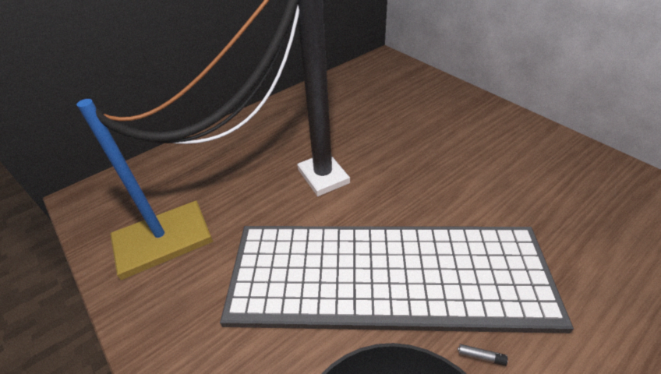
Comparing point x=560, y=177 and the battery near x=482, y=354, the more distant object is point x=560, y=177.
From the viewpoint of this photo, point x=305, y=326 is 41 centimetres away.
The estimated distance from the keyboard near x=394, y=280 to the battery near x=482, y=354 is 11 centimetres.
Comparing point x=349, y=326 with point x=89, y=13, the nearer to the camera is point x=349, y=326.
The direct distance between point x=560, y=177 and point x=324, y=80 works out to 36 centimetres.
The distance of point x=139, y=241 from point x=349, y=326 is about 28 centimetres.
